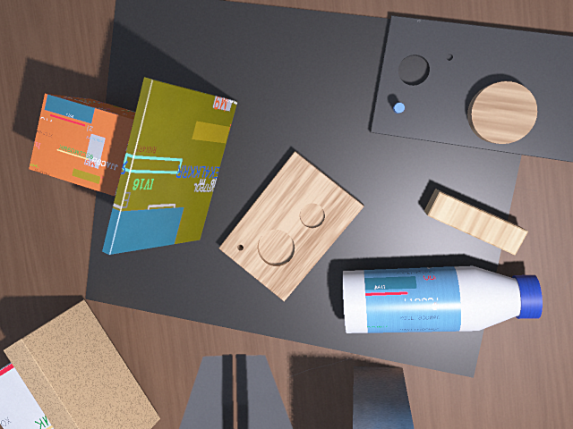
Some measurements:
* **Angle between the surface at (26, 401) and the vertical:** 90 degrees
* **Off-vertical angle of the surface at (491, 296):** 63 degrees
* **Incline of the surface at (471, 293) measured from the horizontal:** 24 degrees
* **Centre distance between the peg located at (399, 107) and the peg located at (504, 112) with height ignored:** 0.068 meters
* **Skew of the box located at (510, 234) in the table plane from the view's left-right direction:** 24 degrees
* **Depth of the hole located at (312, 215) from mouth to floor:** 0.004 meters
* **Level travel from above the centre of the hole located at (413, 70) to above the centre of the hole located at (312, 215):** 0.126 meters
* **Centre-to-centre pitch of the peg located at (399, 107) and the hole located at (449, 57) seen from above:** 0.049 meters
